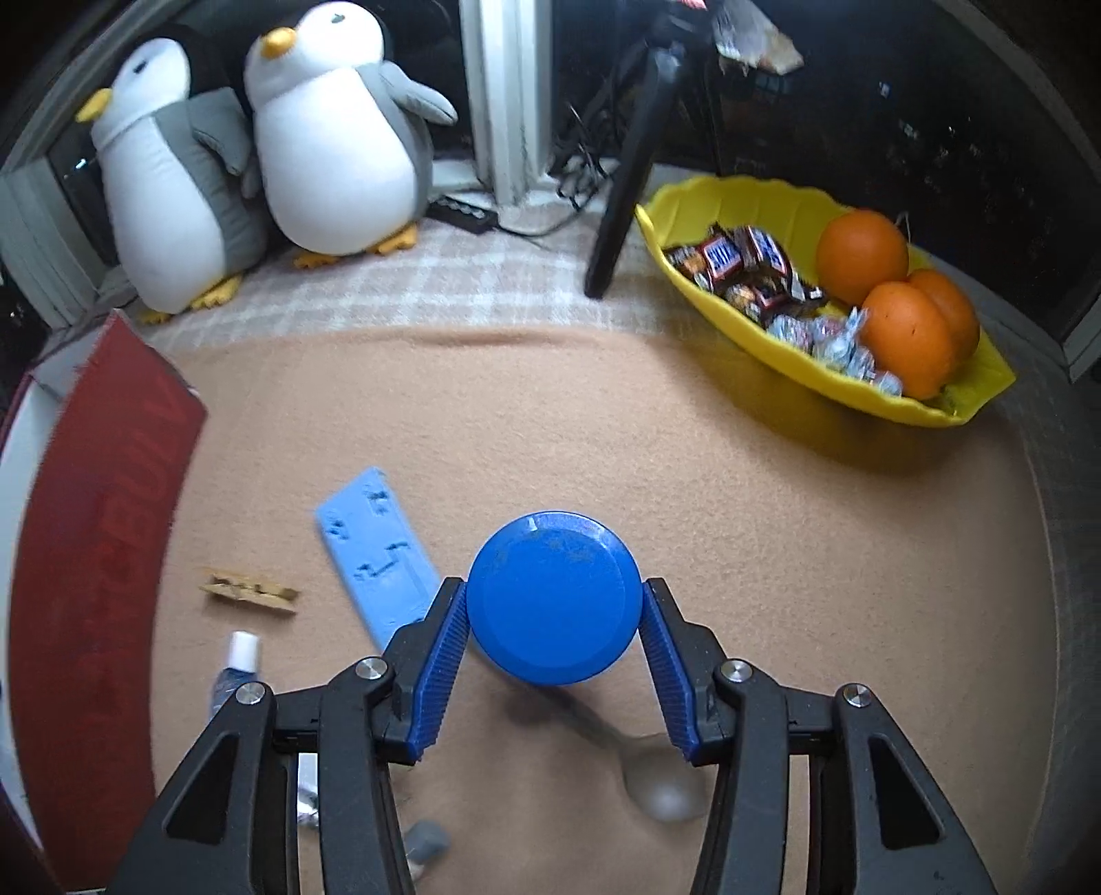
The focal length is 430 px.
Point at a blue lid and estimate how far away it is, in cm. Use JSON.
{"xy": [552, 588], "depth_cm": 11.1}
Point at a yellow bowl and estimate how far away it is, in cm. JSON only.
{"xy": [678, 215], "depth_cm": 22.0}
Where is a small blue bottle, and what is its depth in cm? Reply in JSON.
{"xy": [242, 663], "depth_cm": 13.8}
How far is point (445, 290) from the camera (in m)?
0.24
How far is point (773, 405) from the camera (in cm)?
20.4
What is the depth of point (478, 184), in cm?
29.1
